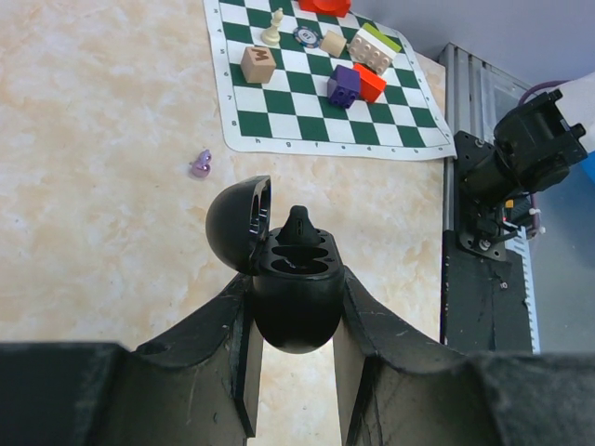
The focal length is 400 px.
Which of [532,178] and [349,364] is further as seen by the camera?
[532,178]

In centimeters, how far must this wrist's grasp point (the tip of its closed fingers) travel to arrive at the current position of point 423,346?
7.2

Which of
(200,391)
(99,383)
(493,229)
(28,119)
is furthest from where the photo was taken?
(493,229)

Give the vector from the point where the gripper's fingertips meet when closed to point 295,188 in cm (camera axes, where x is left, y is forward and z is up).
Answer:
(0.2, 29.4, 5.8)

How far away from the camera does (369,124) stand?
0.53m

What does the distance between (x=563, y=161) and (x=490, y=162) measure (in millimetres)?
89

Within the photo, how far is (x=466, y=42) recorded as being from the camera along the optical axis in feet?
2.28

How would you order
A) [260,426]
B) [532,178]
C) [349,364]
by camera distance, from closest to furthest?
1. [349,364]
2. [260,426]
3. [532,178]

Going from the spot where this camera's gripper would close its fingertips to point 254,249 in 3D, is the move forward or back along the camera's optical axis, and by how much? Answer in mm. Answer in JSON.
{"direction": "back", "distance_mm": 39}

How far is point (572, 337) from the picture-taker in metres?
0.48

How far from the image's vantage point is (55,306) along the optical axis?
0.31m

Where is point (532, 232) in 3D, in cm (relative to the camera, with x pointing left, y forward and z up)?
(-32.2, 54.8, -1.3)

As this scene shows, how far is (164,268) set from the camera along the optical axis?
0.35 meters

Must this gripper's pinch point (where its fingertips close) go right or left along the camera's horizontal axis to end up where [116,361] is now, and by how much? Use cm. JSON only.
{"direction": "left", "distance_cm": 1.8}

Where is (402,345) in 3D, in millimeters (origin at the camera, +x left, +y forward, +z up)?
(-22, 83, -25)

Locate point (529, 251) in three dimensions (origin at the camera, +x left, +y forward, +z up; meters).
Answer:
(-0.308, 0.531, -0.038)

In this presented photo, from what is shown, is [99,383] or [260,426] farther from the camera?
[260,426]

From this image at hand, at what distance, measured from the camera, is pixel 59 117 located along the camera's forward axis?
0.38 m

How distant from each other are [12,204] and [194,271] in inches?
6.25

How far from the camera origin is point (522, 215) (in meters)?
0.56

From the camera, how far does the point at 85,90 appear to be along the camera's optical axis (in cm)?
40.3

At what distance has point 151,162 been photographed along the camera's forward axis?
15.49 inches

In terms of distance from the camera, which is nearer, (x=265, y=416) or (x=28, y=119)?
(x=265, y=416)

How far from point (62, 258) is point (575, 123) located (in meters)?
0.49

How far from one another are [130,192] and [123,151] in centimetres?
4.6

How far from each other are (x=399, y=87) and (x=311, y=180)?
24.5cm

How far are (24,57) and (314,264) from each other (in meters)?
0.43
